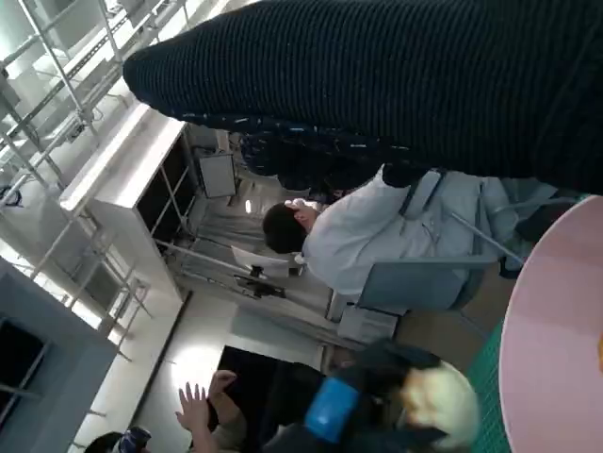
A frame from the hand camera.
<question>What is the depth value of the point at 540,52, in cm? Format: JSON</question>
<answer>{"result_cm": 6.9}</answer>
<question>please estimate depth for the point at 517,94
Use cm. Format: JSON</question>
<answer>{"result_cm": 7.1}</answer>
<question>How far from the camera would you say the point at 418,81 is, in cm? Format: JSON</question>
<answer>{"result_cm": 7.6}</answer>
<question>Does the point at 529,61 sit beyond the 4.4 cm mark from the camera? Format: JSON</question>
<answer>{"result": true}</answer>
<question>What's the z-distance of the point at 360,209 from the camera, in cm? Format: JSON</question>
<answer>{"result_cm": 112.4}</answer>
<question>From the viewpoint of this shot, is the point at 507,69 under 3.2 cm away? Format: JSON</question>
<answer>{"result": false}</answer>
